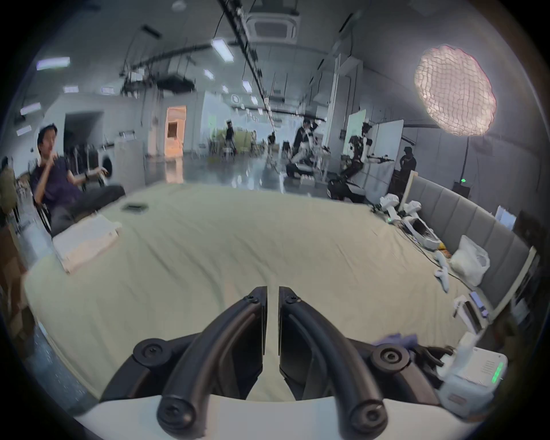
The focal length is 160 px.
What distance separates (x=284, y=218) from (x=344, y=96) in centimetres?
638.5

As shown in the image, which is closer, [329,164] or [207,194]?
[207,194]

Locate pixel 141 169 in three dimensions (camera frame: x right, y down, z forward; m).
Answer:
(-2.031, -0.774, 1.824)

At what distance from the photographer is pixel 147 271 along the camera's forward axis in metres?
0.309

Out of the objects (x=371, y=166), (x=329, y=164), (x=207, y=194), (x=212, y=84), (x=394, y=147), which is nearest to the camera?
(x=207, y=194)

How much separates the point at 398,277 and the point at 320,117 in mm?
7214

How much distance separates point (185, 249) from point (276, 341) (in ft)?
1.112

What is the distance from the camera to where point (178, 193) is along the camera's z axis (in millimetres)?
794

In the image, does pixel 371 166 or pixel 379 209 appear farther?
pixel 371 166

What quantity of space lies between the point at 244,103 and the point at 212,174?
14.920 feet

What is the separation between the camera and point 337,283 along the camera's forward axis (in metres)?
0.392

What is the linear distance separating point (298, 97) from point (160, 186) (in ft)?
23.828

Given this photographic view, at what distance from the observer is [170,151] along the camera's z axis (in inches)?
217.48

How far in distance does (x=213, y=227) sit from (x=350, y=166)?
2.710m

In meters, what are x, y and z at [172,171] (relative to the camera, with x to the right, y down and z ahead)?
(-2.567, -1.217, 3.405)

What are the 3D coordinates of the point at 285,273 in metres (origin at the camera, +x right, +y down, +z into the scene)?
(0.027, 0.136, 0.404)

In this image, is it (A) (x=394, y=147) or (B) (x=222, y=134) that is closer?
(A) (x=394, y=147)

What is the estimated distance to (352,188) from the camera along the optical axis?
8.411ft

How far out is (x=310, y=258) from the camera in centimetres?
47.7

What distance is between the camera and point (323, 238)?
0.597m

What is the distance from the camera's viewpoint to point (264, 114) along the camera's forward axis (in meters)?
5.960

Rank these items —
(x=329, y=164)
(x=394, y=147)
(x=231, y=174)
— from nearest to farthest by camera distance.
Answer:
(x=394, y=147), (x=231, y=174), (x=329, y=164)

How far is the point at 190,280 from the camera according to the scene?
325mm
